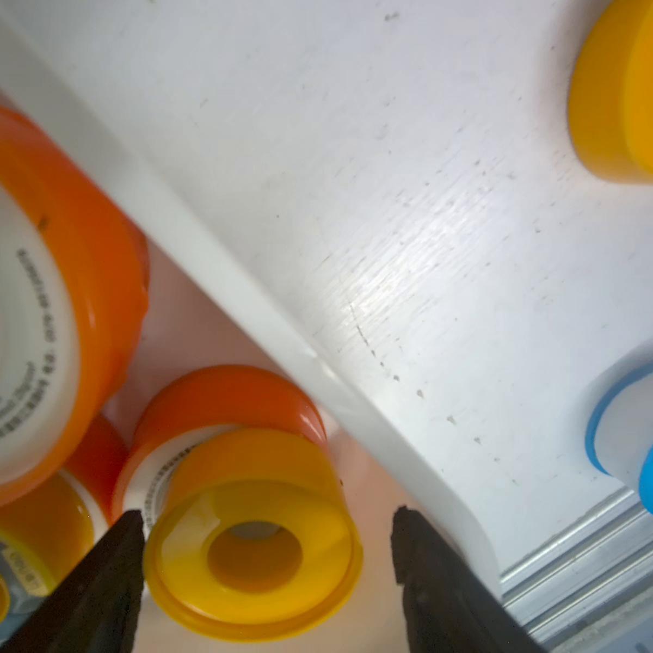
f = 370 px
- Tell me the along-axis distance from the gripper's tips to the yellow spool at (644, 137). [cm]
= 4.6
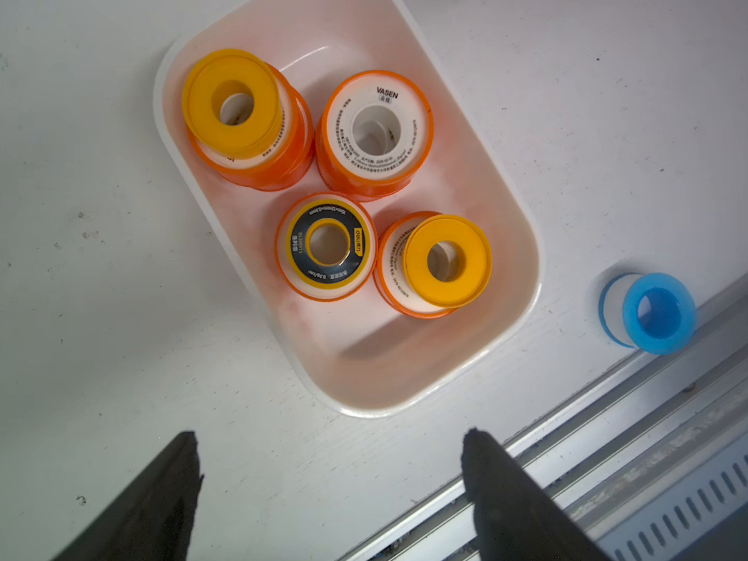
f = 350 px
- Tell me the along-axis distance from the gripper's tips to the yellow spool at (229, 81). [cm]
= 16.4
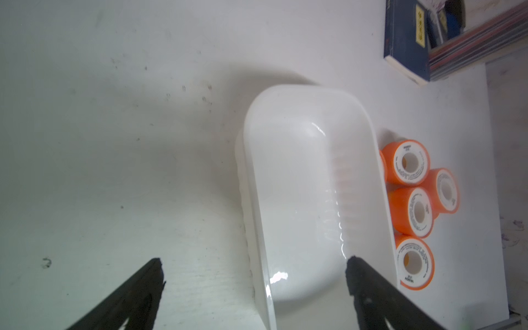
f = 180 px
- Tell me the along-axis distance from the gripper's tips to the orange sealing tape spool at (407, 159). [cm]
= 21.5
